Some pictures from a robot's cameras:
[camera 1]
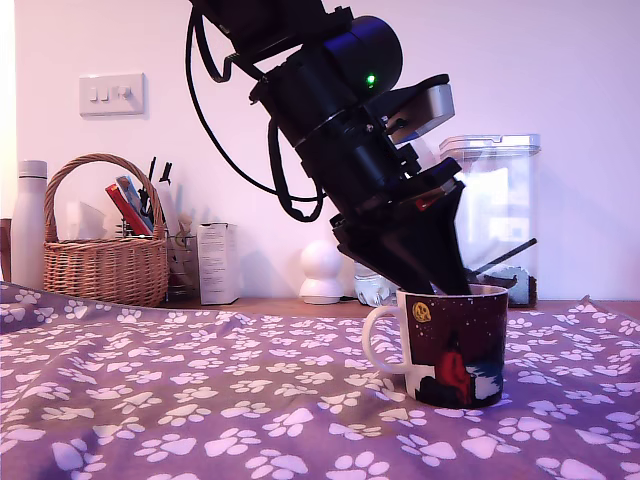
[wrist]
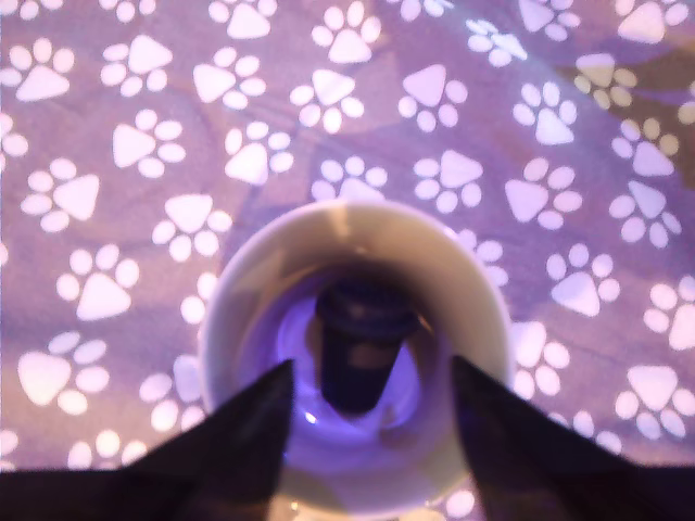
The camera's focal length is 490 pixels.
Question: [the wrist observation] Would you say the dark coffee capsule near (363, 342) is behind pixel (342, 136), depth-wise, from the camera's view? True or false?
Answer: False.

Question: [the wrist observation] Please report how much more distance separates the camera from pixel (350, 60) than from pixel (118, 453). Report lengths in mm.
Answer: Looks like 57 mm.

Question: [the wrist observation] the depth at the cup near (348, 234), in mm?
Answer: Roughly 160 mm.

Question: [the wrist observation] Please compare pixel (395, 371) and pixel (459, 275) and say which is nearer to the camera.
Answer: The closer one is pixel (459, 275).

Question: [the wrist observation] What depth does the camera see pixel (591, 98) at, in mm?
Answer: Around 246 mm.

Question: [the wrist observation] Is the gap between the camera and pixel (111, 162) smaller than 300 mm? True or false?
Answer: True.

